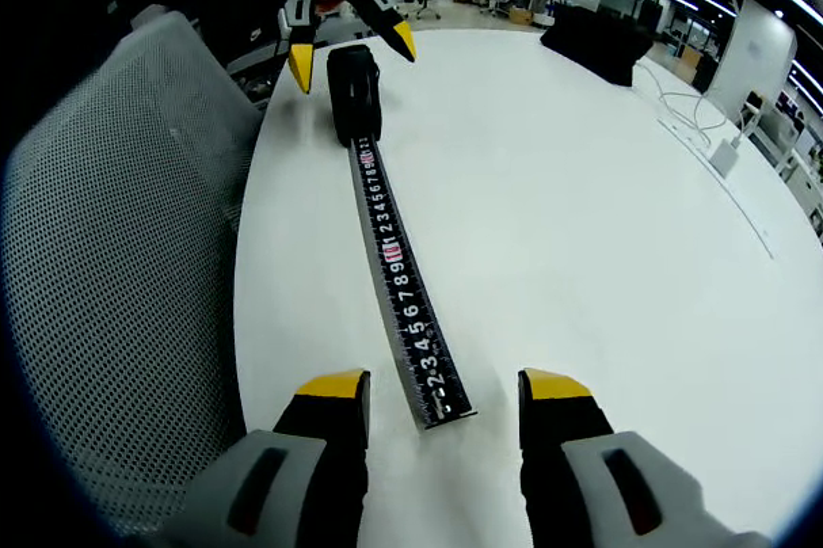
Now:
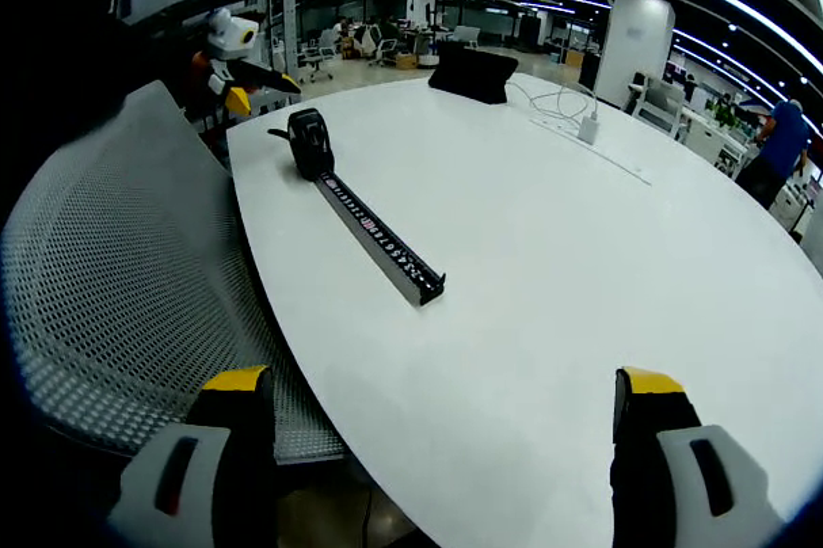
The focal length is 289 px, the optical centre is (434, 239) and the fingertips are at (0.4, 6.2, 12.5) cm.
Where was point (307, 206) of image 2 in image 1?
[330, 180]
